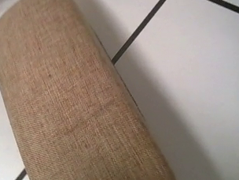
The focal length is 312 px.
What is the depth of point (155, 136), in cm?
16.3
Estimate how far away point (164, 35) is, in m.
0.19
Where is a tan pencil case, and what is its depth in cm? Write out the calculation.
Position in the image: (80, 128)
Endpoints: (21, 155), (132, 95)
Span in pixels = sqrt((132 - 21)**2 + (155 - 95)**2) = 126 px
Physical span ~ 6.0 cm
Depth = focal length * physical span / span in pixels = 312 * 6.0 / 126 = 14.9 cm
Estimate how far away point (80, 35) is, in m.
0.17
